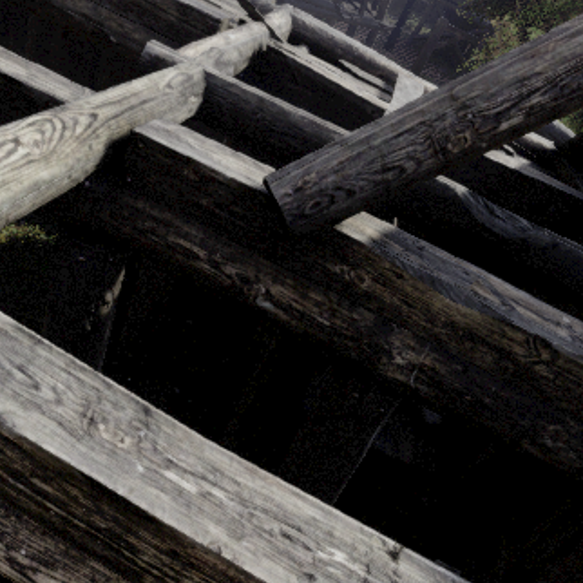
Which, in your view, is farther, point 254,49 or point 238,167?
point 254,49

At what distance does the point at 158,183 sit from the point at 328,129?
191cm

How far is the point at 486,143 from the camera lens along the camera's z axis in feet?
12.2

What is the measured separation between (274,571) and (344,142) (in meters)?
2.58

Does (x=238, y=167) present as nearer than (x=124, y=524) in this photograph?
No

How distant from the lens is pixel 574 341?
4.00m

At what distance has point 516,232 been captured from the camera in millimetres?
5424

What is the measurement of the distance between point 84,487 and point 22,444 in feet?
0.77

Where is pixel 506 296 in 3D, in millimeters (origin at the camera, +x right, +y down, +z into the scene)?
(1342, 77, 4090)

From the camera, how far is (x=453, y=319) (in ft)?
12.8

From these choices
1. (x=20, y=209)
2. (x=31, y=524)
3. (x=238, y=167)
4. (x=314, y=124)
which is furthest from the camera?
(x=314, y=124)

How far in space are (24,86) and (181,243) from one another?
139 centimetres

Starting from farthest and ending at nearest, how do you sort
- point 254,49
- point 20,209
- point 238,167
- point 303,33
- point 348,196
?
point 303,33 → point 254,49 → point 238,167 → point 348,196 → point 20,209

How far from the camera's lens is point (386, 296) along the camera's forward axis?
3.92 m

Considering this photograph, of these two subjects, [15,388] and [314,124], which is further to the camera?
[314,124]

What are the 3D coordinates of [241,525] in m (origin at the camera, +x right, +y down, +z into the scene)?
(-0.16, 0.76, 1.77)

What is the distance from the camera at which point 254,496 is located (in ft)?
6.16

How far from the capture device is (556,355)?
3.91 metres

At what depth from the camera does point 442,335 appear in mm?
3964

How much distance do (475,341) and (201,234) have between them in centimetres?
190

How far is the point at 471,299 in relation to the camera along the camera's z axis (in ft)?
12.7

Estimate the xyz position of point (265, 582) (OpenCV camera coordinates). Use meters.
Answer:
(-0.08, 0.89, 1.66)

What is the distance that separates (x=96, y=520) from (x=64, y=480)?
0.18m
